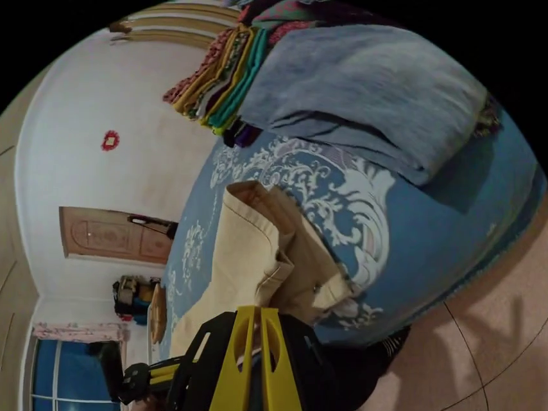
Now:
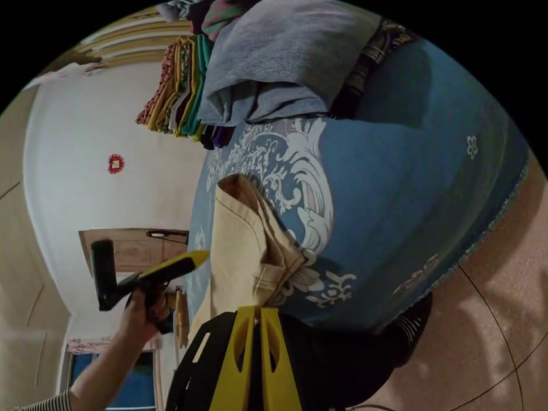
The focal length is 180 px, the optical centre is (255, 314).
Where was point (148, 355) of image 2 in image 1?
[113, 346]
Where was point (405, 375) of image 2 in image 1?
[380, 386]
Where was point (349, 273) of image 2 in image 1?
[379, 307]
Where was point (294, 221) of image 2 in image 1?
[349, 257]
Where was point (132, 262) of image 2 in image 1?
[108, 247]
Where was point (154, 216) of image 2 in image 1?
[139, 202]
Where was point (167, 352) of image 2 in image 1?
[134, 345]
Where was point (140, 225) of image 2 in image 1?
[122, 209]
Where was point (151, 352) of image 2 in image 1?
[118, 343]
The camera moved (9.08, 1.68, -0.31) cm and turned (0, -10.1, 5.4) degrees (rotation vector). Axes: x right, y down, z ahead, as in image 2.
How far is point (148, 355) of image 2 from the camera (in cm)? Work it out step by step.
Match in image 1: (113, 346)
Lens distortion: too large to triangulate
Depth ≈ 365.3 cm
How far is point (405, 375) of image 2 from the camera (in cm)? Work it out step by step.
Match in image 1: (380, 386)
Lens distortion: too large to triangulate
Depth ≈ 52.8 cm
